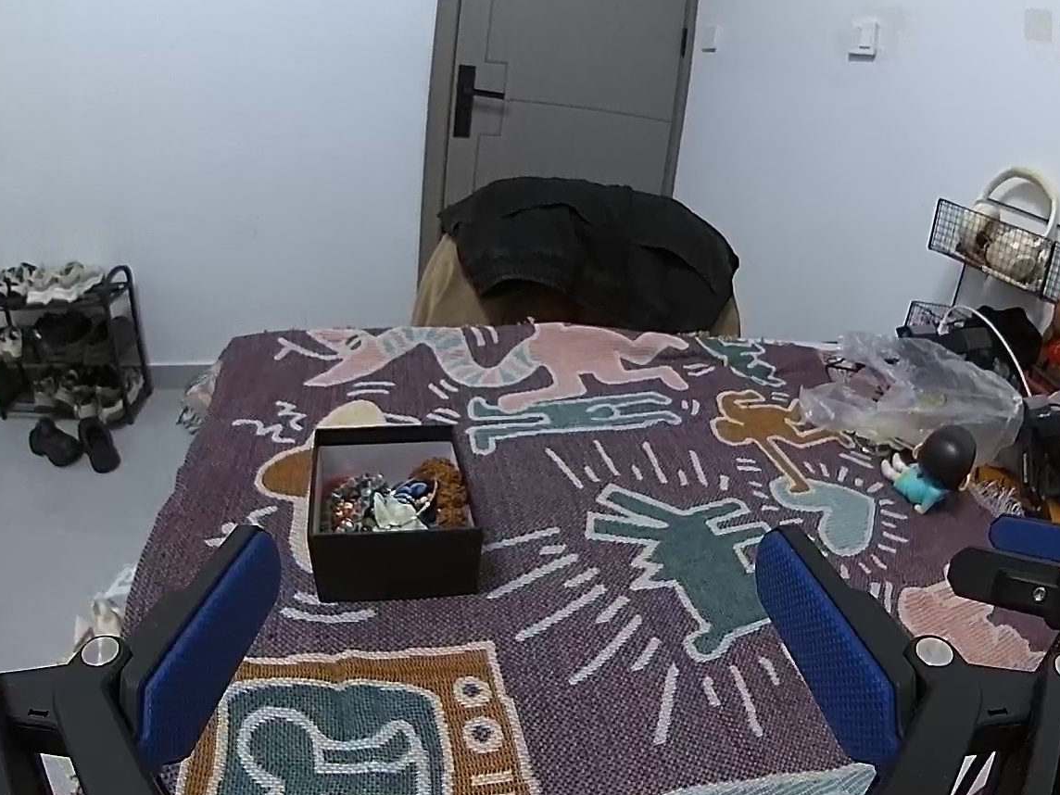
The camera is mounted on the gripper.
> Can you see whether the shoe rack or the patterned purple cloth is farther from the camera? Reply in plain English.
Looking at the shoe rack and the patterned purple cloth, the one further back is the shoe rack.
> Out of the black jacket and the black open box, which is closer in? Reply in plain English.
From the camera's viewpoint, the closer of the black jacket and the black open box is the black open box.
